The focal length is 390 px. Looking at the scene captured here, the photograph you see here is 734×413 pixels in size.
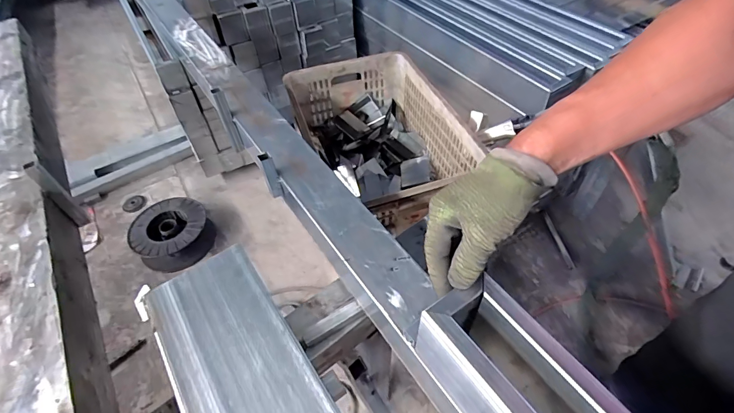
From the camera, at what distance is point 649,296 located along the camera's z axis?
1.23m

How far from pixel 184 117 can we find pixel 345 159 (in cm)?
65.4

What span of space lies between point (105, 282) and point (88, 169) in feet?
1.71

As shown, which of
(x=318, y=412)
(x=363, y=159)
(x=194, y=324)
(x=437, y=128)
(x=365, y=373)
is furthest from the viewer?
(x=363, y=159)

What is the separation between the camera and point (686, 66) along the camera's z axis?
323 mm

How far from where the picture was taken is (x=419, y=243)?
654 millimetres

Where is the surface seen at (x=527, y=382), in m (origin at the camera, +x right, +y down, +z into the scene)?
(0.173, 0.188, 0.416)

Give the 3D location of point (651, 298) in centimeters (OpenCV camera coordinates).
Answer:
(92.3, 29.8, 123.3)

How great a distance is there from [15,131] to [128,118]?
52.26 inches

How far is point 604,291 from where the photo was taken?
4.169 feet

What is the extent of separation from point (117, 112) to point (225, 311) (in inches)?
71.71

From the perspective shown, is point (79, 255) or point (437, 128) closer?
point (79, 255)

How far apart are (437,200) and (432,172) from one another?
2.289 ft

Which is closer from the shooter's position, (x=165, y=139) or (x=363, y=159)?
(x=363, y=159)

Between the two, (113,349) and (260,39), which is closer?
(113,349)

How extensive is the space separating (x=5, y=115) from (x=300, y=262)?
2.792 feet

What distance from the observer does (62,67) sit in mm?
2177

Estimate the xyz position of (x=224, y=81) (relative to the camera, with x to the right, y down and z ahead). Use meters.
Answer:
(-0.307, -0.269, 0.847)

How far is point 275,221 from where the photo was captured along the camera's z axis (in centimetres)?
150.3

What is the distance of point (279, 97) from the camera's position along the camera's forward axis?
152.0 centimetres

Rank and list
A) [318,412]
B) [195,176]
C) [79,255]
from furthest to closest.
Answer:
1. [195,176]
2. [79,255]
3. [318,412]

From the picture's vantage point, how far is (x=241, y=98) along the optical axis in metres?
0.79

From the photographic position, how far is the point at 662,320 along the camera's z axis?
1187 mm
